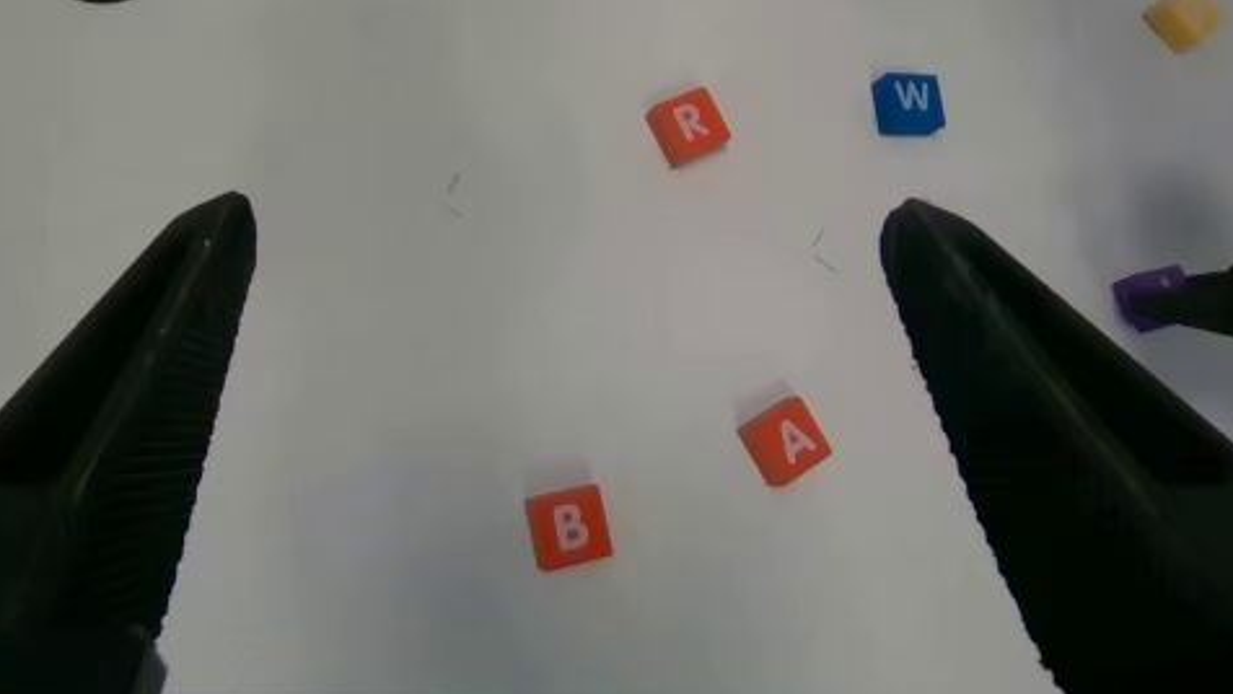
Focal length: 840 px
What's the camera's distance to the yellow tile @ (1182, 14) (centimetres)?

48.3 centimetres.

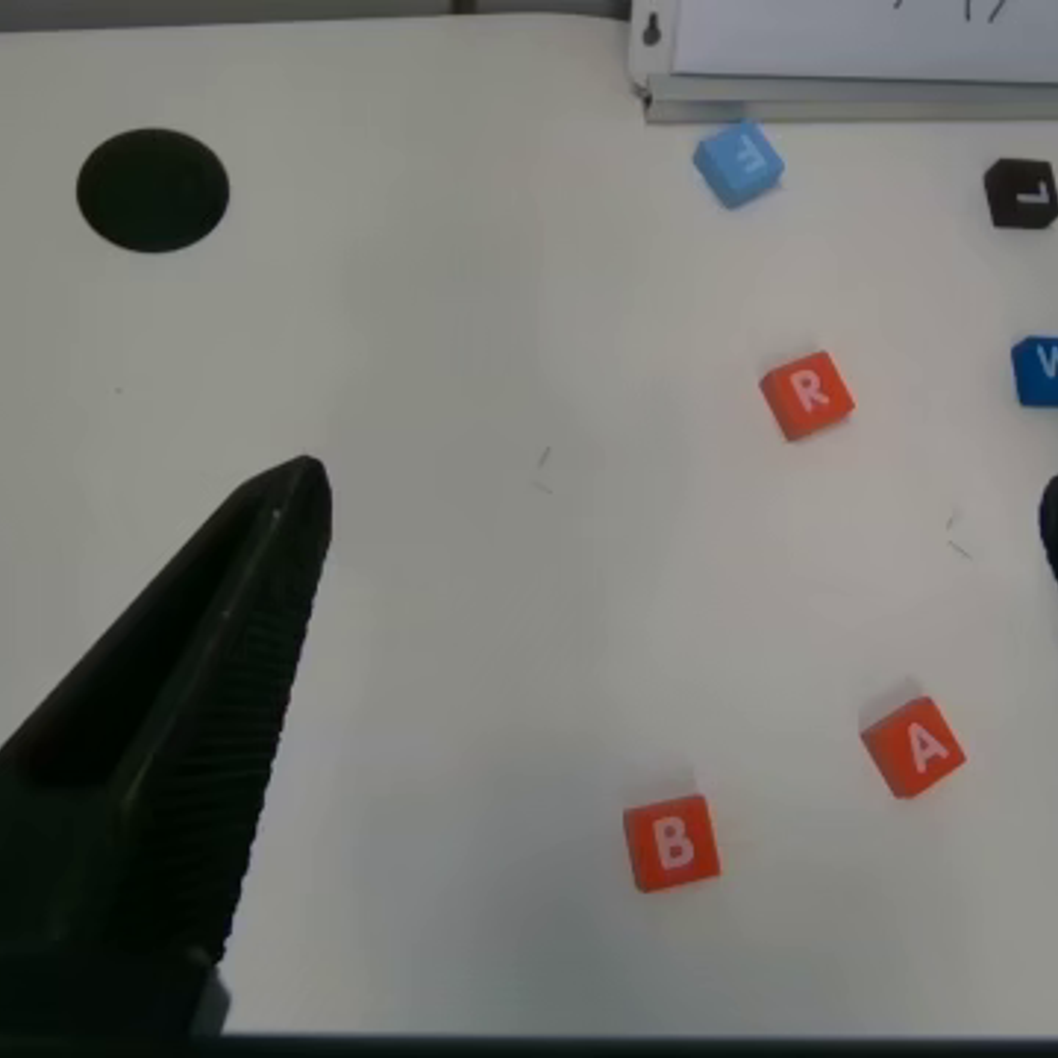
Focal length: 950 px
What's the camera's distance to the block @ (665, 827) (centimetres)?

34.8 centimetres.

